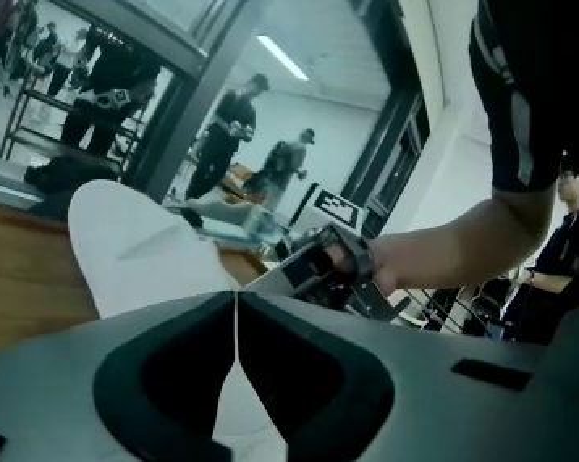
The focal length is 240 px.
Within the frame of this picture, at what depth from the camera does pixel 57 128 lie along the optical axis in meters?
0.50

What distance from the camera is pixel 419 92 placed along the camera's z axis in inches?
70.28

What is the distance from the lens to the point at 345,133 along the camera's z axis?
64.68 inches

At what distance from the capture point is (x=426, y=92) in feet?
5.95

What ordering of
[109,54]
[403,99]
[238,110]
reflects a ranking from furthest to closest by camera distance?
1. [403,99]
2. [238,110]
3. [109,54]

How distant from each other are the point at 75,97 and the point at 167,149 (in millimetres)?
352

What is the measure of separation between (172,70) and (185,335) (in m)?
0.76

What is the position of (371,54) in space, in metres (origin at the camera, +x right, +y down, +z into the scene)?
(0.625, -1.164, 1.400)

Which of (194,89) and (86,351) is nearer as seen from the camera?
(86,351)

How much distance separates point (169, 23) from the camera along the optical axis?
429 millimetres

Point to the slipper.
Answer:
(136,251)

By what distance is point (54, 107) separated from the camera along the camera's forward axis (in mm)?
459

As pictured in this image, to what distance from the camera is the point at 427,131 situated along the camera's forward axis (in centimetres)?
239.0

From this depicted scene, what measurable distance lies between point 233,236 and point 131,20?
47.34 inches

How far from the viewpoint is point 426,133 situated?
243.9 centimetres

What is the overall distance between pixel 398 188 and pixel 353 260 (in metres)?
2.68

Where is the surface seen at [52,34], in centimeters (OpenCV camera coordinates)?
(-61.6, -50.6, 30.8)
